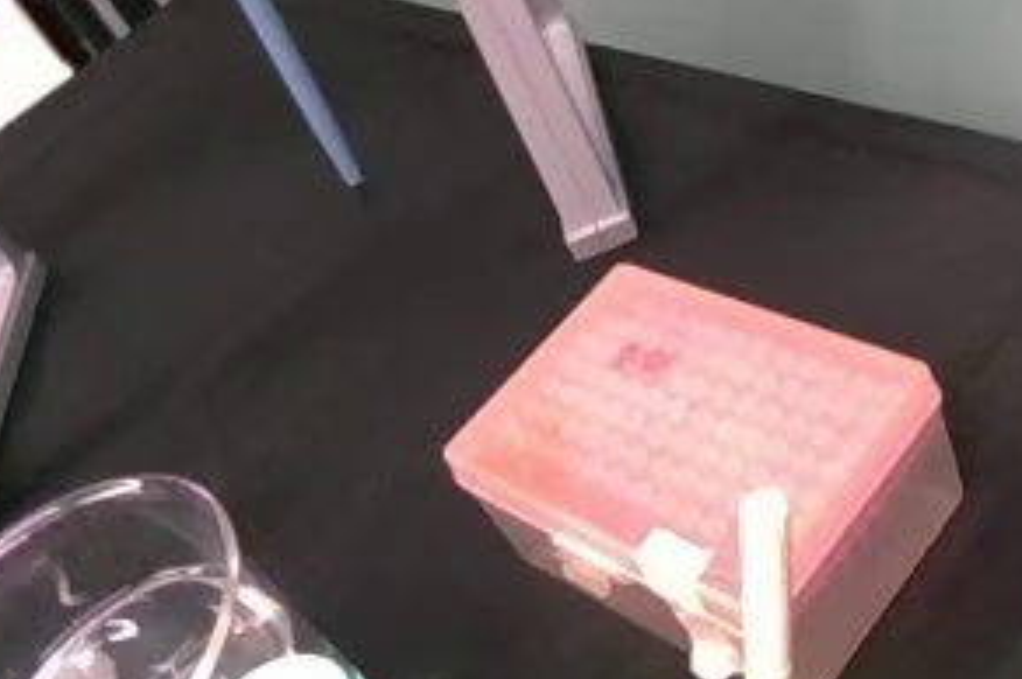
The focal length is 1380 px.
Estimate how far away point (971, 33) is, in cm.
88.2
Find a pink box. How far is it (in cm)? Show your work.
Location: (670, 400)
Opposite edges: (547, 339), (902, 583)
Size in the image = sqrt((902 - 547)^2 + (583 - 339)^2) = 431 px
Physical size: about 12.3 cm
Distance = focal length * physical size / size in the image = 1380 * 12.3 / 431 = 39.4 cm
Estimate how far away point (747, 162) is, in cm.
53.0
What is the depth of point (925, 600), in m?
0.366
